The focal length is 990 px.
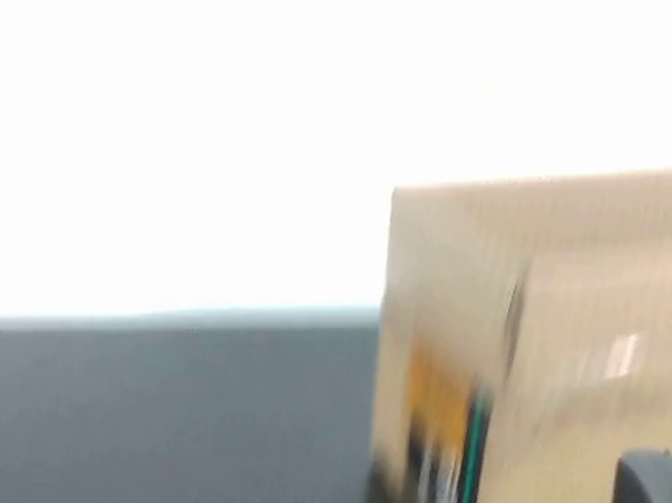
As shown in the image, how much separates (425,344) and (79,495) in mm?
187

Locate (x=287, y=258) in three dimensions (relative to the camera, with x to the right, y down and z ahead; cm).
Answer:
(-3.2, 0.4, 66.3)

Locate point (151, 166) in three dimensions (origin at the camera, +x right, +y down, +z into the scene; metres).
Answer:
(-0.117, -0.054, 0.628)

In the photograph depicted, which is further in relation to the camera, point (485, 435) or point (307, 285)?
point (307, 285)

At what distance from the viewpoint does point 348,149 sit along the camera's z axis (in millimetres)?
642

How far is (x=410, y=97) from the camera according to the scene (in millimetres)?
635

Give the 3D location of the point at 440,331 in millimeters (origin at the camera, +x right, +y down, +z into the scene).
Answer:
(43, 33, 405)

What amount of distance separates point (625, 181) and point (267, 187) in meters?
0.241

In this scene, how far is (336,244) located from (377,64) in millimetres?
121

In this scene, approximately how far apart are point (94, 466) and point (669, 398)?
28.0 cm

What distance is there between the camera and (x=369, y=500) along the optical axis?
1.547 ft

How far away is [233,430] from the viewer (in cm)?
53.0

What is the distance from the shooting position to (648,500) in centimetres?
9.8

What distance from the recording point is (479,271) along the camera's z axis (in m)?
0.374

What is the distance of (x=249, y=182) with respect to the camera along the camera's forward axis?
25.24 inches

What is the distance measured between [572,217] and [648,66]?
0.216 metres

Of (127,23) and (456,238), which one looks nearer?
(456,238)

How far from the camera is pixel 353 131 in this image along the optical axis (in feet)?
2.095

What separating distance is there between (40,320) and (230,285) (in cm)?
12.8

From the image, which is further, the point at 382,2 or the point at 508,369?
the point at 382,2

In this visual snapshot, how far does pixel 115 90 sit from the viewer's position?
608 mm
